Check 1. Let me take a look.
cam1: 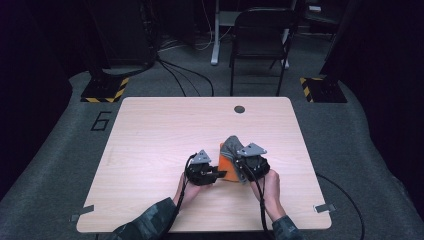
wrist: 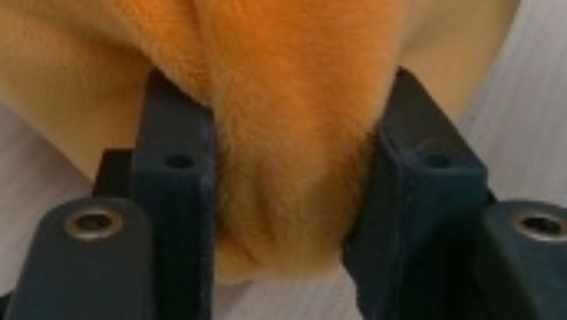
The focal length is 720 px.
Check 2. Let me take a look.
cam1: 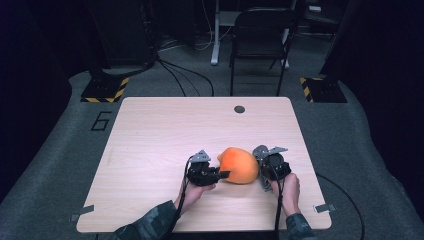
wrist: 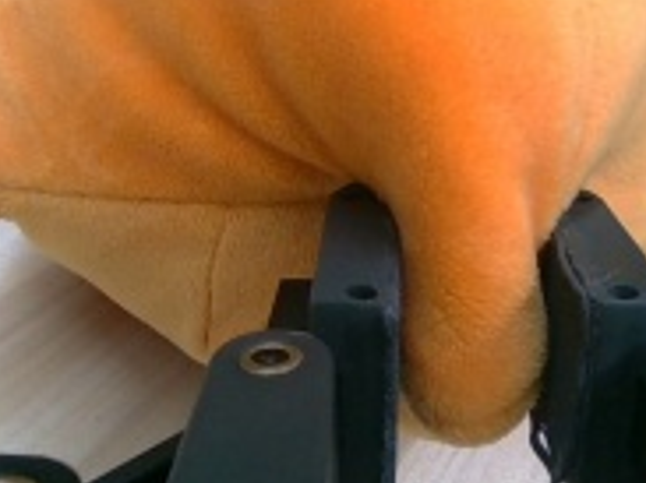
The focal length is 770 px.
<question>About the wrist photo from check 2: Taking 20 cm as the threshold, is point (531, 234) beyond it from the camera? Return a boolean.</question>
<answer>false</answer>
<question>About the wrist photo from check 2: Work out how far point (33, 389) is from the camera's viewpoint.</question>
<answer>about 15.0 cm</answer>
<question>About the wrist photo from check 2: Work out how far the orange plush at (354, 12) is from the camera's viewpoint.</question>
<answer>about 7.6 cm</answer>
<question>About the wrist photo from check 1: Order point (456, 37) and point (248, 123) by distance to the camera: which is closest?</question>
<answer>point (248, 123)</answer>
